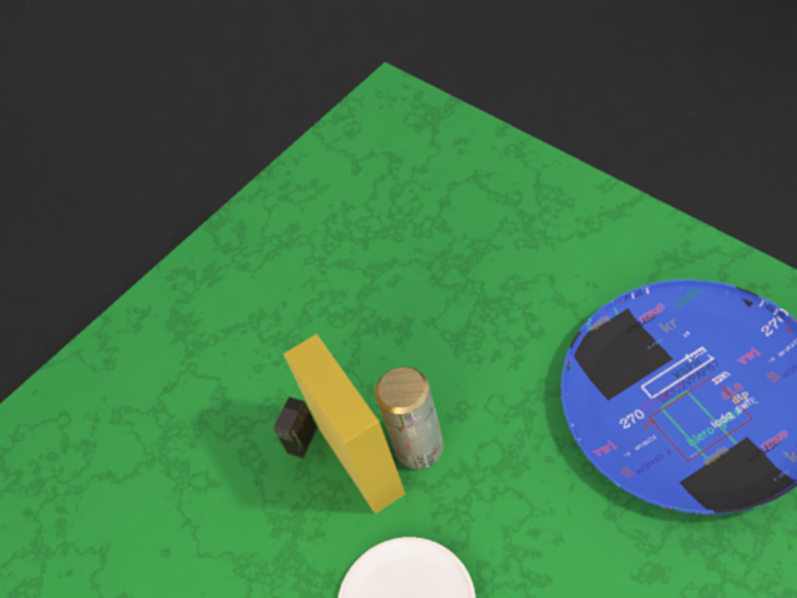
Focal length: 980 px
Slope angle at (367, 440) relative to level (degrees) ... 90
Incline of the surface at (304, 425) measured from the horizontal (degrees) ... 90
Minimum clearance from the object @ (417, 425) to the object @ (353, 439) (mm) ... 14
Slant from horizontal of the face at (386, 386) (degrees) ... 1
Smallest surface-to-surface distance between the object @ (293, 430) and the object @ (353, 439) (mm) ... 4
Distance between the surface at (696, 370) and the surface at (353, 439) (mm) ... 399
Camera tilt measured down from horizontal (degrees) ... 54
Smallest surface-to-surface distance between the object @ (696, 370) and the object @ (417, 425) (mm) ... 131
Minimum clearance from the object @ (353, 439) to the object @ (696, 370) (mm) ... 183
